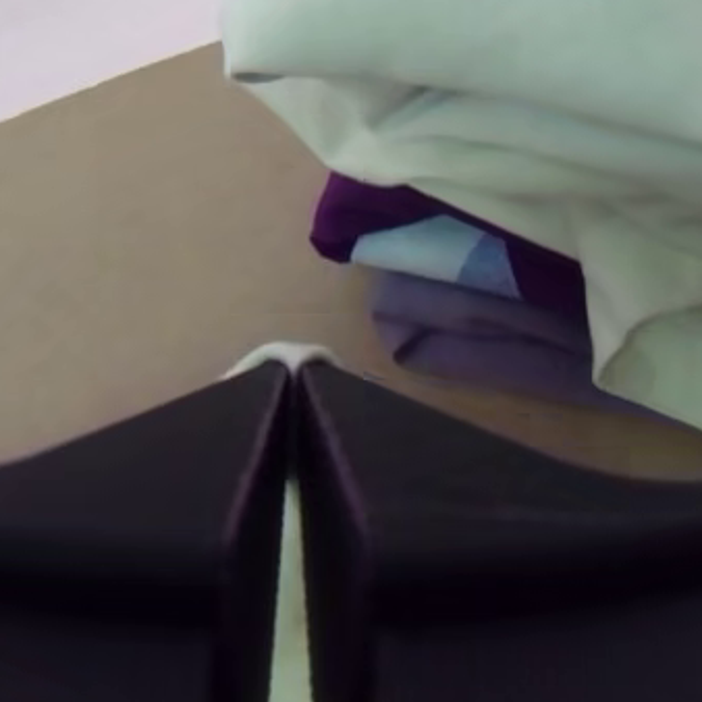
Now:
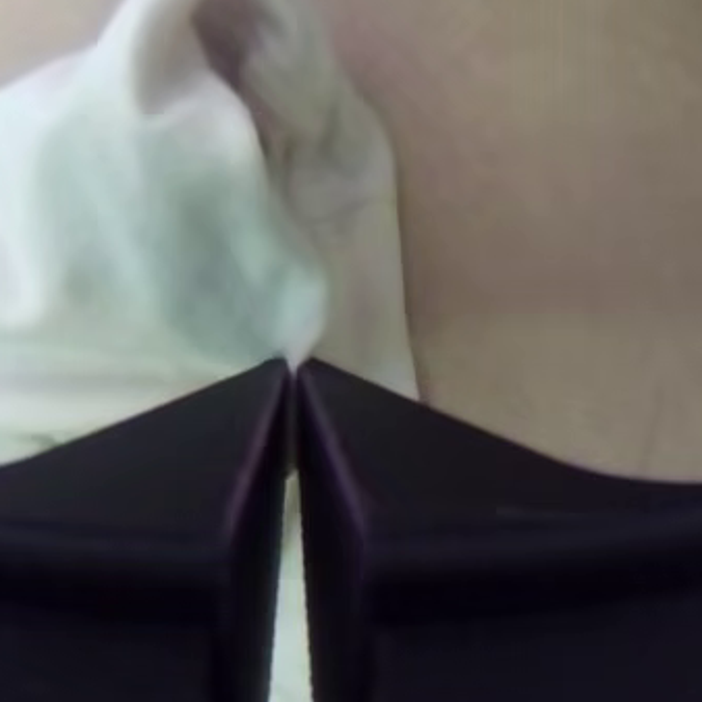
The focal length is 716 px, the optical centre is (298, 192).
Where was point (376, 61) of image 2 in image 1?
hidden
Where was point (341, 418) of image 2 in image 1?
on the gripper
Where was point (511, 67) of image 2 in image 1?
hidden
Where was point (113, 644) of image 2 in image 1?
on the gripper
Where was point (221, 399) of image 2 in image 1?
on the gripper
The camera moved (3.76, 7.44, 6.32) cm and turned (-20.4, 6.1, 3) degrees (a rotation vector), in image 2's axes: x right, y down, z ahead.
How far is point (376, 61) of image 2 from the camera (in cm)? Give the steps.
In image 1: hidden, so can't triangulate
Depth by eye ≈ 14.2 cm
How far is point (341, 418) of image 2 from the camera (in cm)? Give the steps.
In image 1: it moves with the camera, so can't triangulate
Depth by eye ≈ 7.3 cm
